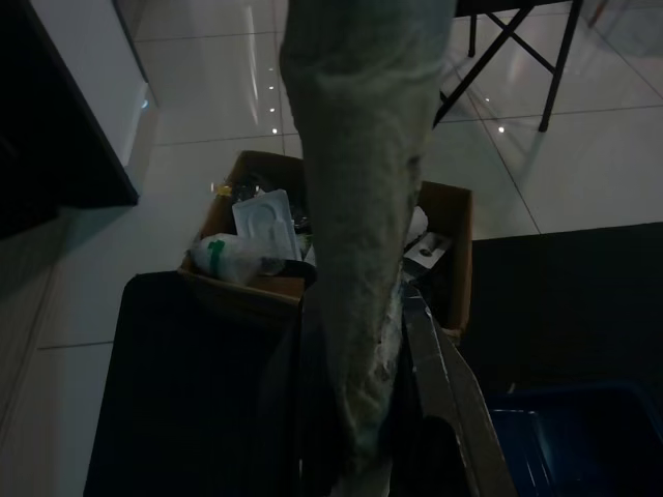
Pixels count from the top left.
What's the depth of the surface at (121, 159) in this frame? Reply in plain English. The z-distance from the camera to the surface at (121, 159) is 33.0 in.
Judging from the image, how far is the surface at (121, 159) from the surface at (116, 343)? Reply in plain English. The surface at (116, 343) lies at a distance from the surface at (121, 159) of about 14.8 in.
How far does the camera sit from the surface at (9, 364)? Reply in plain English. The photo places the surface at (9, 364) at a depth of 27.6 in.
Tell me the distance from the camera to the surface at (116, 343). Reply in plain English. The surface at (116, 343) is at a depth of 28.0 in.
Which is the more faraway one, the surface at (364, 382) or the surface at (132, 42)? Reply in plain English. Of the surface at (364, 382) and the surface at (132, 42), the one with the larger depth is the surface at (132, 42).
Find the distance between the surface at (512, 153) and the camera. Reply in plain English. From where the picture was taken, the surface at (512, 153) is about 38.7 in away.
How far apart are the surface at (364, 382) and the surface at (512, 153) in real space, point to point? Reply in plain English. The segment joining the surface at (364, 382) and the surface at (512, 153) has a length of 41.4 in.
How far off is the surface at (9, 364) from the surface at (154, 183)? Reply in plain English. The surface at (154, 183) and the surface at (9, 364) sit about 17.4 in from each other.
